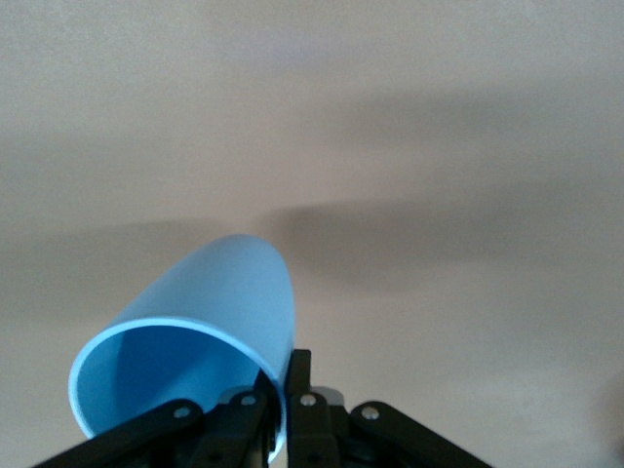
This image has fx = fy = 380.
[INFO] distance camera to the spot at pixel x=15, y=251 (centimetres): 28.9
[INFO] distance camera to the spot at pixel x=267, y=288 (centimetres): 15.7
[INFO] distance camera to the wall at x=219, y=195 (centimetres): 27.8
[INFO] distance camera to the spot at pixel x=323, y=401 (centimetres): 11.8
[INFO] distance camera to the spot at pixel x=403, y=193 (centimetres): 28.4
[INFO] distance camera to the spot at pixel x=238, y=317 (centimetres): 12.5
